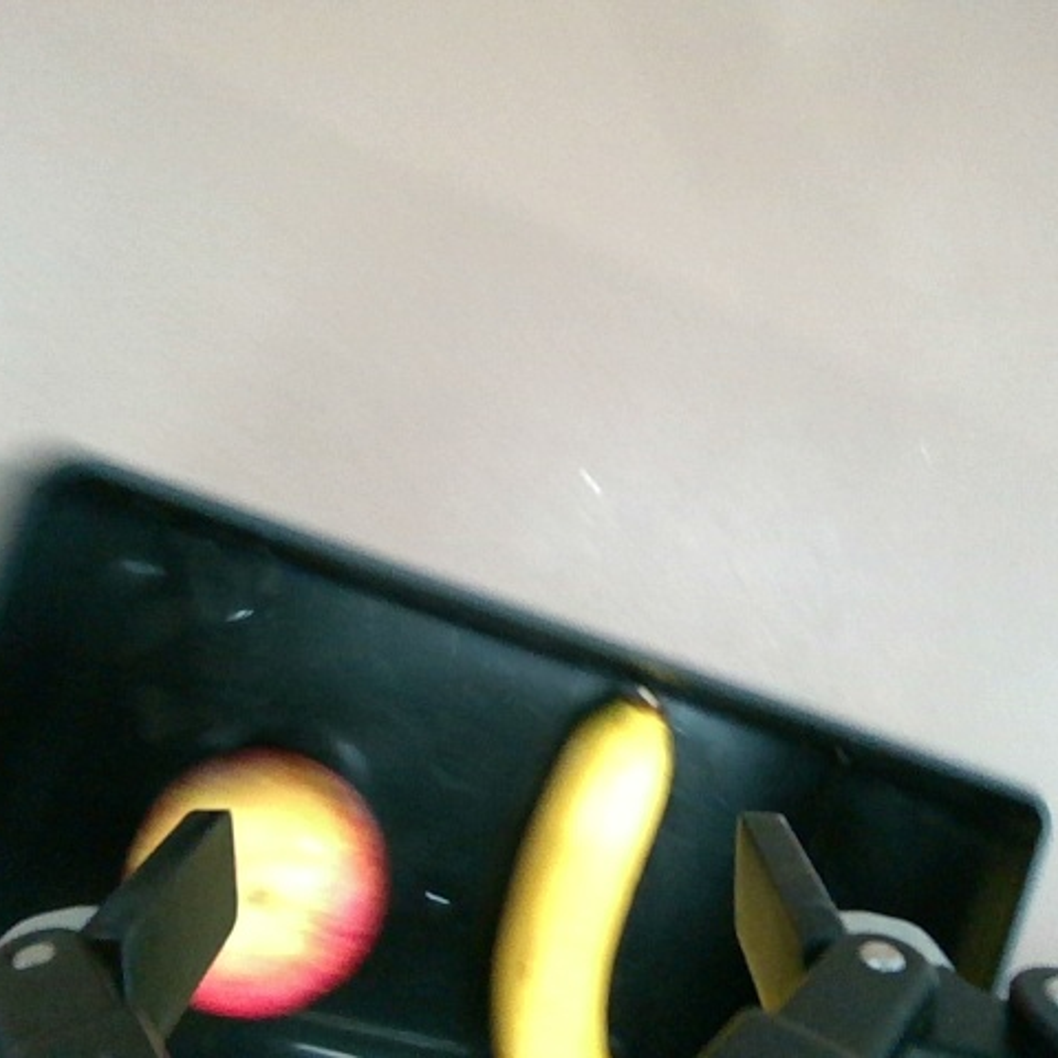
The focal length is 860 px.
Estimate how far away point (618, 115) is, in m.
0.34
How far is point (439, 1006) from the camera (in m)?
0.33
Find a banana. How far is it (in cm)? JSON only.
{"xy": [594, 825], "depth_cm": 31.4}
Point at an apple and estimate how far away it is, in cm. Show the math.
Pixel: (309, 849)
Opposite edges: (211, 762), (322, 995)
Span in the image = √((322 - 211)² + (995 - 762)²) = 258 px
Actual span ≈ 7.9 cm
Distance from the camera = focal length · actual span / span in the image = 860 · 7.9 / 258 = 26.3 cm
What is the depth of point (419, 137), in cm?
32.1
